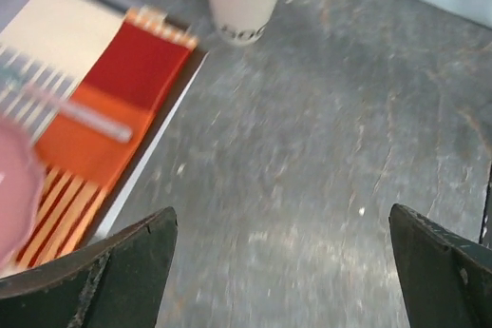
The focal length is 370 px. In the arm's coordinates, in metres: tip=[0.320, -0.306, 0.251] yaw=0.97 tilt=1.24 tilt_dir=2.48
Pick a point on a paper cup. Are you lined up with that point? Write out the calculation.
Paper cup: pixel (241, 8)
Where the gripper would land, going straight down: (243, 270)
Error right in the picture ≈ -0.018 m
Error up in the picture ≈ 0.246 m
Picture right, in the arm's axes = (cos(yaw), sin(yaw)) = (cos(0.97), sin(0.97)) = (0.565, 0.825)
Picture up, in the arm's axes = (-sin(yaw), cos(yaw)) = (-0.825, 0.565)
Move = error right · picture right + error up · picture up = -0.018 · (0.565, 0.825) + 0.246 · (-0.825, 0.565) = (-0.213, 0.124) m
Goal = tip + move = (0.320, -0.306) + (-0.213, 0.124) = (0.107, -0.182) m
Length of the move = √((-0.213)² + 0.124²) = 0.246 m
Lined up (within 0.02 m)? 0.246 ≥ 0.02, so no
